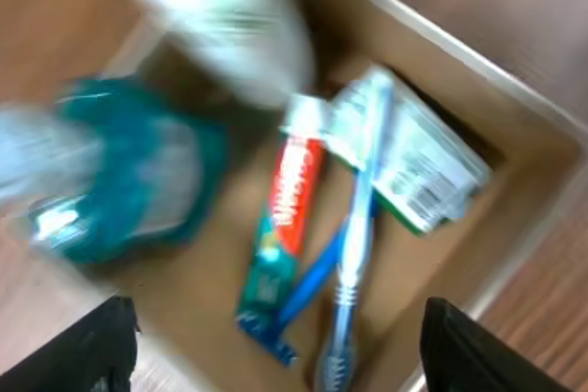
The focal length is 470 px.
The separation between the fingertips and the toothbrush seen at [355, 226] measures 17.7 centimetres.
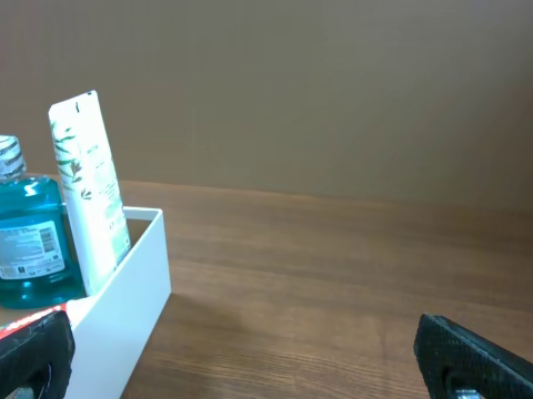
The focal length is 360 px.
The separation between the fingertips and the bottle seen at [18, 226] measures 31.2 centimetres.
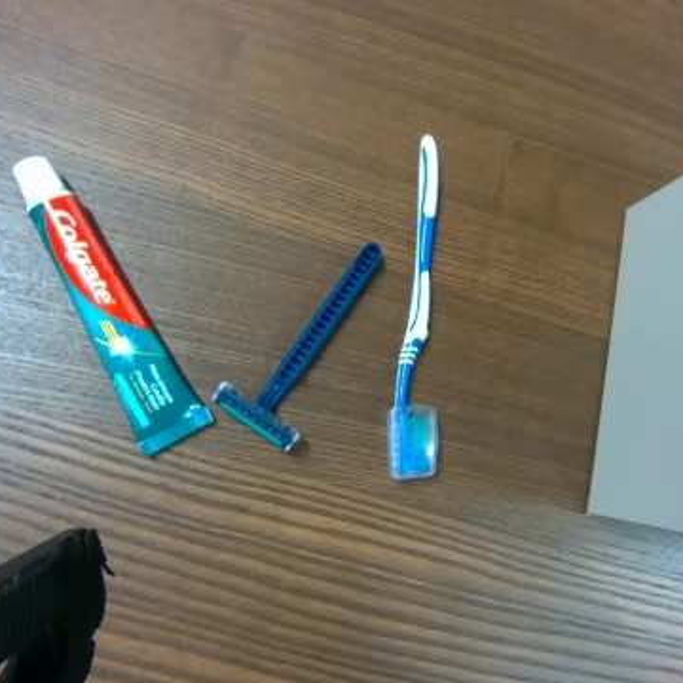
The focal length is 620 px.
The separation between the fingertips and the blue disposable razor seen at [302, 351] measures 21.8 centimetres.
